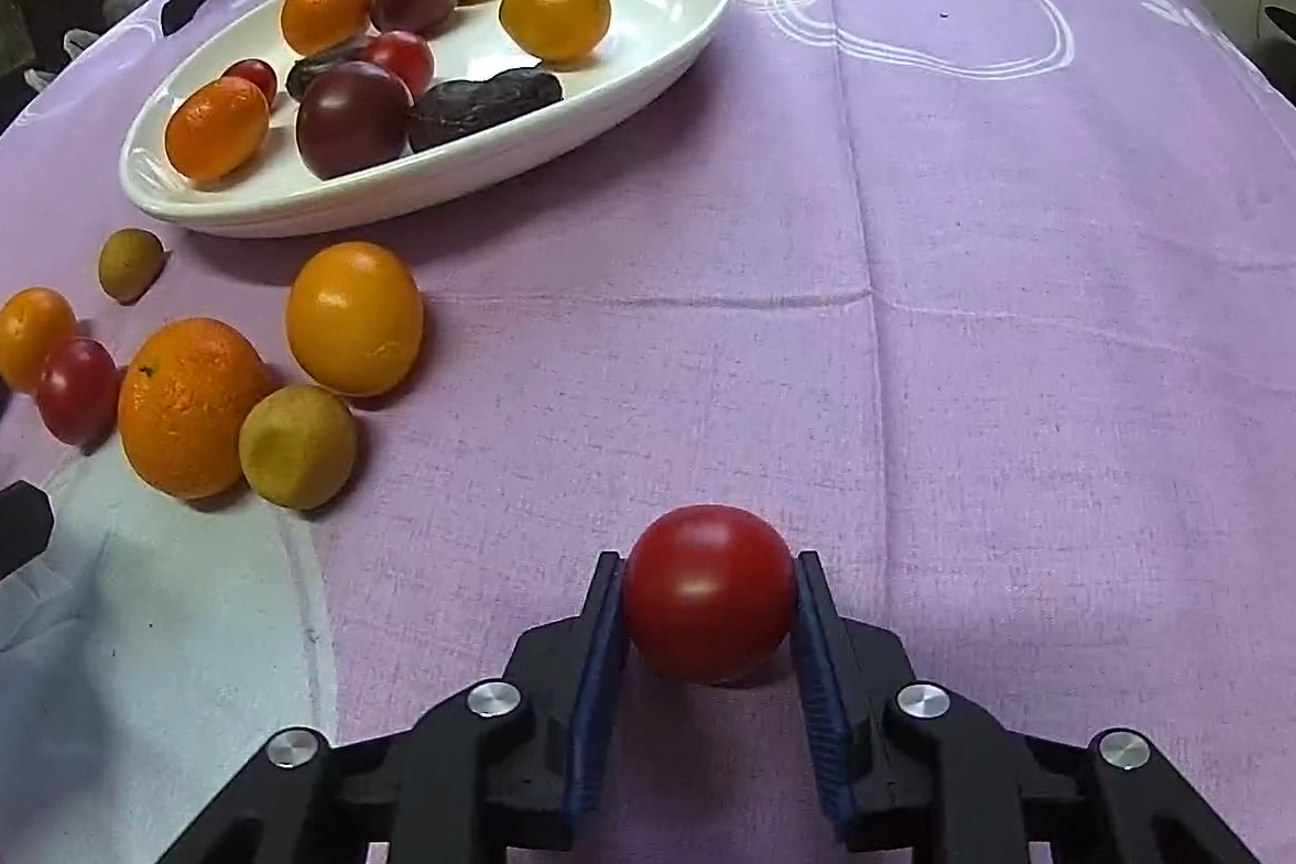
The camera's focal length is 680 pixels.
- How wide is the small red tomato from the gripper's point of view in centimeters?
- It measures about 2.8 cm.
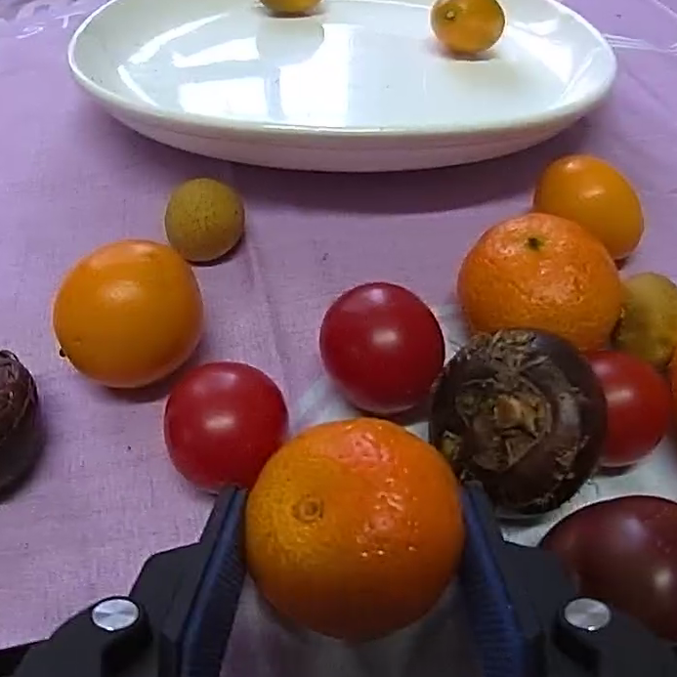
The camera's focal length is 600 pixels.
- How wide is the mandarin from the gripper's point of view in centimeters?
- It measures about 4.1 cm.
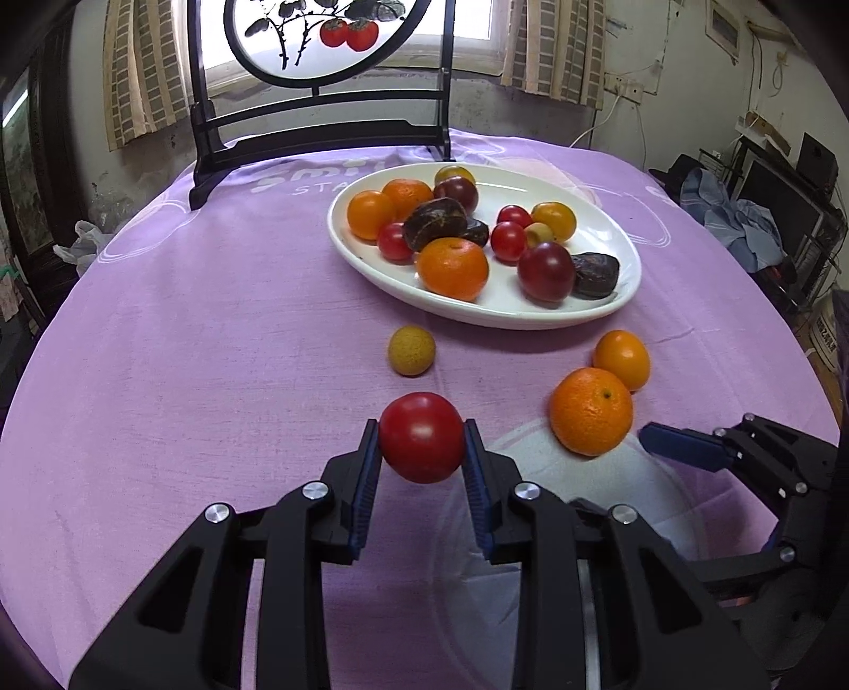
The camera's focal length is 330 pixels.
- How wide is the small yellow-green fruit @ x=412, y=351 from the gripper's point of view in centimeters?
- It measures about 2.5 cm.
